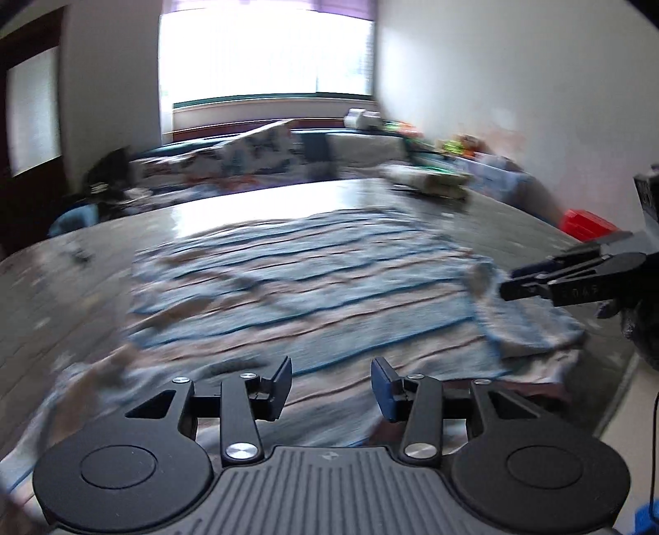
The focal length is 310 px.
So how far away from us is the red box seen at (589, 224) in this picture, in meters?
1.077
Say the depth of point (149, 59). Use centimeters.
133.1
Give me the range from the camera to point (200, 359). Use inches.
8.5
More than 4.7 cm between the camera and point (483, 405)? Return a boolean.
true
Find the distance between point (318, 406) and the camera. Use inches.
7.3
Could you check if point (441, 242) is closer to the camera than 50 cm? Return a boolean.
true
